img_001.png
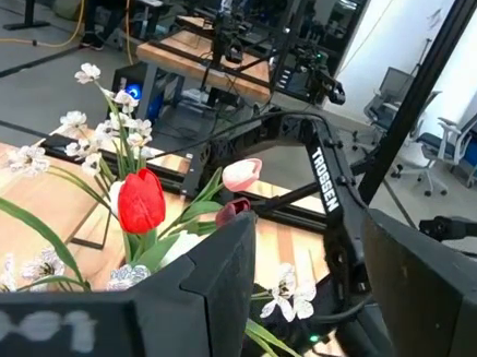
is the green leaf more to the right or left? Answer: Left
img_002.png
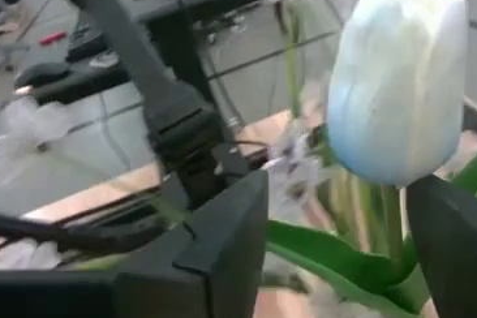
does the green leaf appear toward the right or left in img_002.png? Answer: Right
